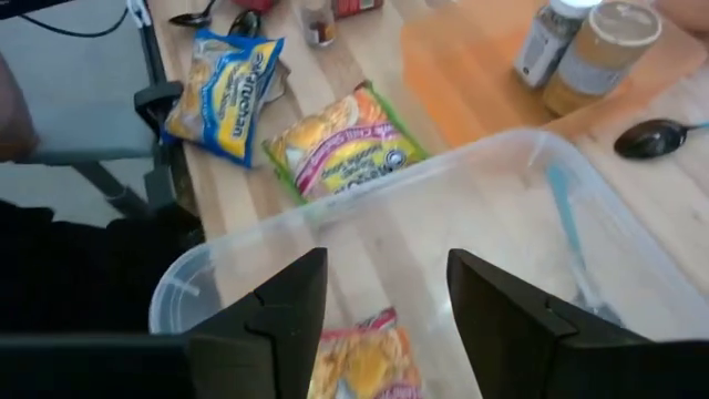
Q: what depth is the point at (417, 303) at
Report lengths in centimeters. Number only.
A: 32.8
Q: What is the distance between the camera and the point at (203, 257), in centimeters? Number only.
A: 19.8
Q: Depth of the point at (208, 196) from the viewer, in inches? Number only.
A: 15.2
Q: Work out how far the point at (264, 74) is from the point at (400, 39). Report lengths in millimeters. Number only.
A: 197
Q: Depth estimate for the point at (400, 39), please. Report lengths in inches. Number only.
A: 18.7
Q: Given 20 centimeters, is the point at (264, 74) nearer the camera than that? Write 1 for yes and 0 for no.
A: 0
